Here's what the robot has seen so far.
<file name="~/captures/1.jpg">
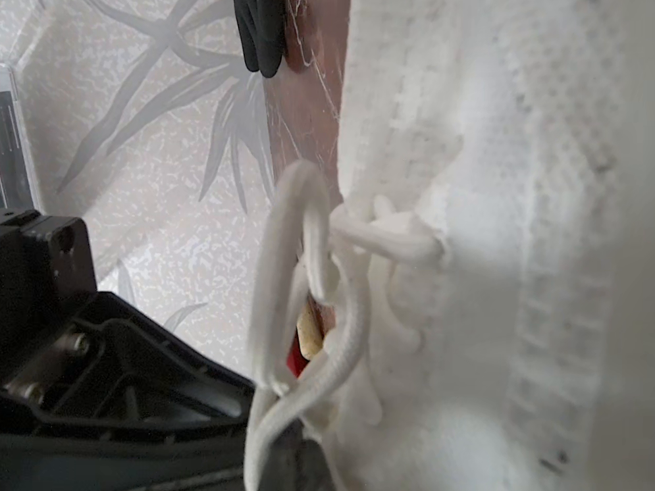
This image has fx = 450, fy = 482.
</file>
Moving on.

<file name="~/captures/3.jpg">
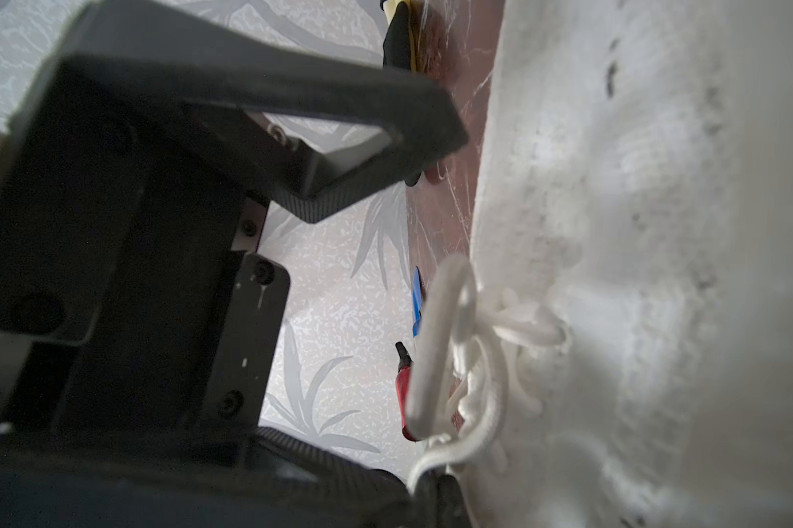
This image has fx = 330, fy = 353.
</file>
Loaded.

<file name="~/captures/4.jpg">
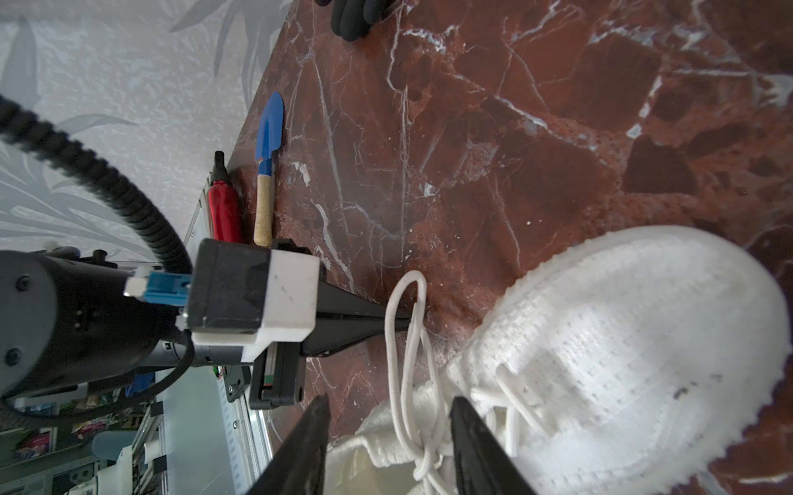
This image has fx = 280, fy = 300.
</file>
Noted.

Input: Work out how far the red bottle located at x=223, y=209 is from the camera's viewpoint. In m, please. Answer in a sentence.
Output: It's roughly 0.424 m from the lens.
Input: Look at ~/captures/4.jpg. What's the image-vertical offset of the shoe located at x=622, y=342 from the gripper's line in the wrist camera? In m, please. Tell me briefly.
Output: About 0.003 m up.
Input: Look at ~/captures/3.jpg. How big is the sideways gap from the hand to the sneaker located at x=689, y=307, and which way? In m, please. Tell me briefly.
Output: 0.041 m to the right, approximately.
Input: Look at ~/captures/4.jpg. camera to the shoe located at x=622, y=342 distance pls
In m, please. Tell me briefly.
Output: Around 0.116 m.
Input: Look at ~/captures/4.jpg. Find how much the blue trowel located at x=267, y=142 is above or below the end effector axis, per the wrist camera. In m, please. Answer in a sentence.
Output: I'd say 0.037 m up.
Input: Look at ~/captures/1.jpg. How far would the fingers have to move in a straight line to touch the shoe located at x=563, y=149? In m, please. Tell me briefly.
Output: Roughly 0.077 m.
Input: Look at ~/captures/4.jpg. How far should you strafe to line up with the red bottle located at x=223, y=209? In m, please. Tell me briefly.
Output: Should be 0.243 m to the left.
